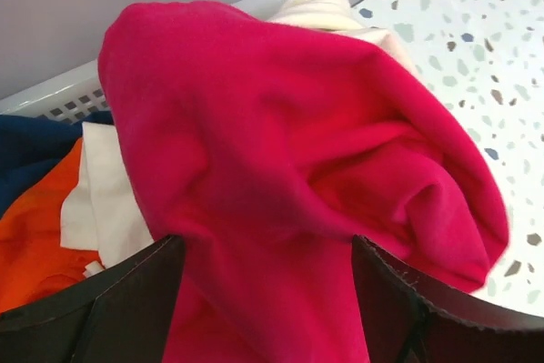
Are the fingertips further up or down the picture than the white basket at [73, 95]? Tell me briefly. In the picture, the fingertips appear further down.
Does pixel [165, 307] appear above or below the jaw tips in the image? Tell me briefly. In the image, pixel [165, 307] is below the jaw tips.
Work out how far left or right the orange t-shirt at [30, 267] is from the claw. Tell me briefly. 15.7 cm to the left, approximately.
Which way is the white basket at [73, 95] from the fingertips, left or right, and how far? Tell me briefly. My estimate is 14.0 cm to the left.
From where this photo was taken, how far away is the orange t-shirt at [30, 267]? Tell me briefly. Looks like 22.7 cm.
